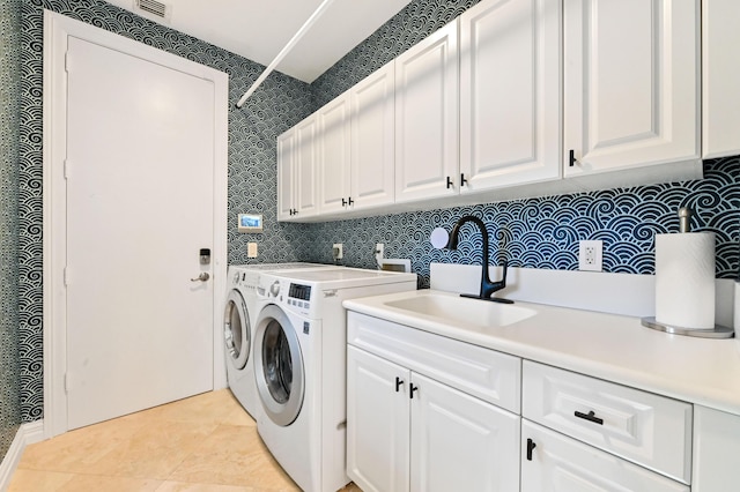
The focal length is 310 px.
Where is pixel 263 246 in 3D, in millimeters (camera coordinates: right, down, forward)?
(-959, 5, 2771)

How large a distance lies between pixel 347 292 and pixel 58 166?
195cm

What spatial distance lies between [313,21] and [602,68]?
1245mm

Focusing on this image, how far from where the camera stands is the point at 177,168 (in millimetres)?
2316

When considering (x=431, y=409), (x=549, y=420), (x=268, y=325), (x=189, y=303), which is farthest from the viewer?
(x=189, y=303)

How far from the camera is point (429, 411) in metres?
1.10

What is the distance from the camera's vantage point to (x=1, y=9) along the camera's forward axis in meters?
1.53

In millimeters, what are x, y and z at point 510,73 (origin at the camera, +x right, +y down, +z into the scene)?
(536, -660, 1181)

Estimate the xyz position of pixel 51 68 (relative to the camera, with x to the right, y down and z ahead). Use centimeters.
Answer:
(-190, -106, 184)

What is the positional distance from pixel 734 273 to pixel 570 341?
2.16 feet

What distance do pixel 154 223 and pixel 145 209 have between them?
109mm

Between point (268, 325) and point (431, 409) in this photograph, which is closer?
point (431, 409)

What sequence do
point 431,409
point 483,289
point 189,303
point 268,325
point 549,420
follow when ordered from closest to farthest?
point 549,420
point 431,409
point 483,289
point 268,325
point 189,303

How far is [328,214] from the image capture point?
2.23 m

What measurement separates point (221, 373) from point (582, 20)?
2990mm

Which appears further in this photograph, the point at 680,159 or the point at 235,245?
the point at 235,245

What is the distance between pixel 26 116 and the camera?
1788 millimetres

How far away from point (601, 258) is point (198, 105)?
2.81 metres

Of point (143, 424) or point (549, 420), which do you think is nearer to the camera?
point (549, 420)

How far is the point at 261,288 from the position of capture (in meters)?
1.82

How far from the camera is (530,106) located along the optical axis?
113cm

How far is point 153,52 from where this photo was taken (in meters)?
2.21

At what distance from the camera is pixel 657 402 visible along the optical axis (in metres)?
0.64
